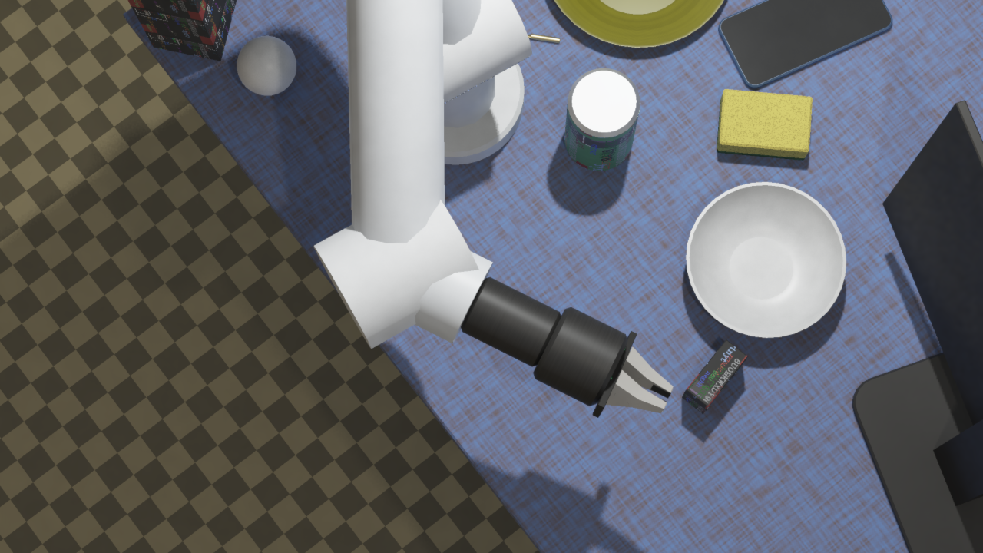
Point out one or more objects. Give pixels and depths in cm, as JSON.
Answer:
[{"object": "bowl", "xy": [766, 259], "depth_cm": 188.1}, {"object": "box", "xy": [714, 376], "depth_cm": 181.5}]

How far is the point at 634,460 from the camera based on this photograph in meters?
1.845

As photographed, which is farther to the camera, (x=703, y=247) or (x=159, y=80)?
(x=159, y=80)

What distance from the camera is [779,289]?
1874mm

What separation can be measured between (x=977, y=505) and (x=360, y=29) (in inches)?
28.67

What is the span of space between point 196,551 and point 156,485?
109 millimetres

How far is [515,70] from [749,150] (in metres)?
0.236

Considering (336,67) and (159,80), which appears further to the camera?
(159,80)

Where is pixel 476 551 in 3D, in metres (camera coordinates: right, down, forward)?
(-0.021, 0.383, 2.754)

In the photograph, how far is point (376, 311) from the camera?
1628 millimetres

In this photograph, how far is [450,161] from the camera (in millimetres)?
1895

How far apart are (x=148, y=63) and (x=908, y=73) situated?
1.349 m

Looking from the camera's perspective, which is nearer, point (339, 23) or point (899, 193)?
point (899, 193)

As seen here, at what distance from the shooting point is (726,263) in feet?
6.169

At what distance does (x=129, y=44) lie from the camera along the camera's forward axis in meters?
2.918

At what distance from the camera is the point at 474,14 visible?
168.3 centimetres

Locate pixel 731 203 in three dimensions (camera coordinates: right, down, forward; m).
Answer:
(0.227, -0.069, 1.869)

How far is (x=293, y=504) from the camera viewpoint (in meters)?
2.771
